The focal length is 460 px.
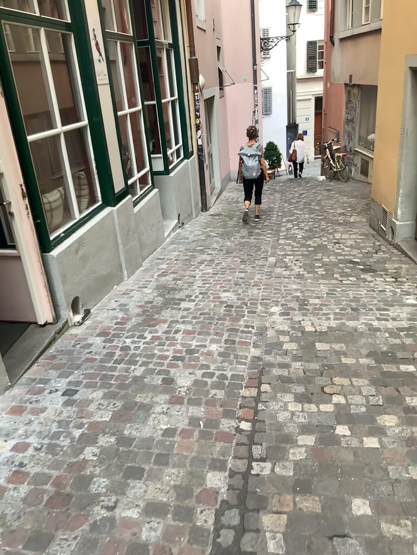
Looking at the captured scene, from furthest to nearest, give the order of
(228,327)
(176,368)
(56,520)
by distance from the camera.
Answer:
(228,327), (176,368), (56,520)

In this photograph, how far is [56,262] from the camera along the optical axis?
347cm

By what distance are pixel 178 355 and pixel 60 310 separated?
1.03 m

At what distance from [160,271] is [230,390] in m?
2.42

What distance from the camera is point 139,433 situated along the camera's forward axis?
2373mm

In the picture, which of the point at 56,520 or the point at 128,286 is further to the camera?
the point at 128,286

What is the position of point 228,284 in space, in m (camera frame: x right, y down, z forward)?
(0.20, 0.13, 4.59)

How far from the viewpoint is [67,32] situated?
152 inches

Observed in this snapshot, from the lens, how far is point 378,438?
89.3 inches

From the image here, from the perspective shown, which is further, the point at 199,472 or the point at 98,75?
the point at 98,75

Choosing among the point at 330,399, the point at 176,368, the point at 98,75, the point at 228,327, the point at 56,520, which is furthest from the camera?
the point at 98,75

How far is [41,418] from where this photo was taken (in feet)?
8.20

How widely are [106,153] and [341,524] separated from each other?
3.77 m

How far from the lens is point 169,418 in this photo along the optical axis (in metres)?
2.50

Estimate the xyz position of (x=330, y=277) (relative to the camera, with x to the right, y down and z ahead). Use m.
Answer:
(1.25, 0.06, 4.70)

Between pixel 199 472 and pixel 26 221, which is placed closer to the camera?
pixel 199 472

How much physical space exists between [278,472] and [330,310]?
80.4 inches

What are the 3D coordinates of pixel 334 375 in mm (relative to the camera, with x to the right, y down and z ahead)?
(788, 645, 2871)

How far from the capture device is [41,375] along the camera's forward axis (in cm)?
294

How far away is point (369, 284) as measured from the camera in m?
4.49

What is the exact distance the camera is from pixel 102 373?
2.98 m

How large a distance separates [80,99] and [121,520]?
3476mm

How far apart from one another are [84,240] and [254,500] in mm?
2559
